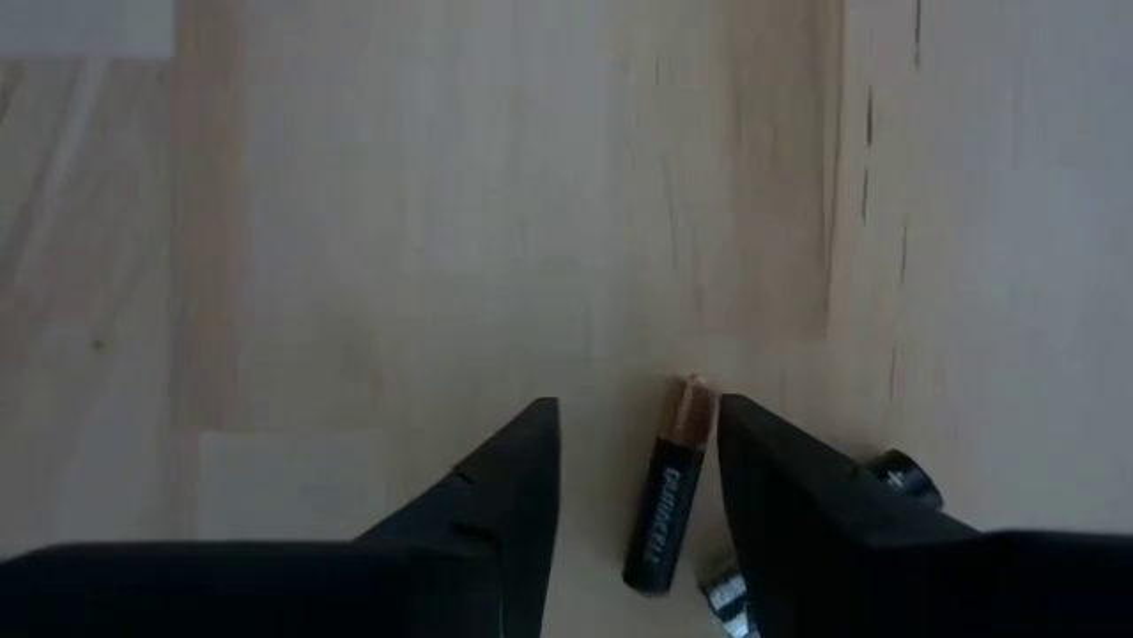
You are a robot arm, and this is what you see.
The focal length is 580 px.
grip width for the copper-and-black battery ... 1.0 centimeters
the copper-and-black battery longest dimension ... 4.5 centimeters
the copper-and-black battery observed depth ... 11.7 centimeters
